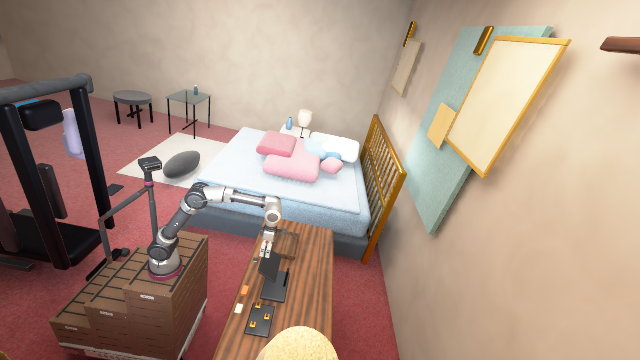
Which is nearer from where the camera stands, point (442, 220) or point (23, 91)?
point (23, 91)

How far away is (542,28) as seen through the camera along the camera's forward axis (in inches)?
57.06

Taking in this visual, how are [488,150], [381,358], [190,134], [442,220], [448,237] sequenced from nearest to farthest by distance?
[488,150] < [448,237] < [442,220] < [381,358] < [190,134]

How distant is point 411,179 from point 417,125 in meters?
0.736

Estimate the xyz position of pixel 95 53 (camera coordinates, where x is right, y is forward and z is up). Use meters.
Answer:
(-4.248, 5.046, 2.394)

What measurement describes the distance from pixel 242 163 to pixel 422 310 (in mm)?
2412

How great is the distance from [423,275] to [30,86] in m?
2.956

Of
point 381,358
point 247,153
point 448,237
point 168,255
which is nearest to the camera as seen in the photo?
point 168,255

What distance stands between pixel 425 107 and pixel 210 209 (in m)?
2.633

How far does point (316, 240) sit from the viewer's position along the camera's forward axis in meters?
2.095

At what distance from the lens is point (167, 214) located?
10.303 feet

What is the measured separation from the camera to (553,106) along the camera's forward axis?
53.38 inches

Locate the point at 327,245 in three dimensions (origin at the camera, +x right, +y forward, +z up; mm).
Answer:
(58, 2075, -510)

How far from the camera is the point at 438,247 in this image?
6.889ft

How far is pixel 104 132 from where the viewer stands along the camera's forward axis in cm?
438.1

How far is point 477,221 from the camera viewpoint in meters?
1.724

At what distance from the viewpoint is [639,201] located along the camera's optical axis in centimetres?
93.2

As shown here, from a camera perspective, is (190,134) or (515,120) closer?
(515,120)

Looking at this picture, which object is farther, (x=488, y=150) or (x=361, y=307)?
(x=361, y=307)

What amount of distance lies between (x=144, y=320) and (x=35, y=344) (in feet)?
3.291

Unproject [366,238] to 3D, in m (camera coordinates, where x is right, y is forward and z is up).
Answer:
(0.543, 3.116, -0.684)

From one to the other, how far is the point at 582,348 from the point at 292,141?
313.5cm

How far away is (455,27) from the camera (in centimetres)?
266.2
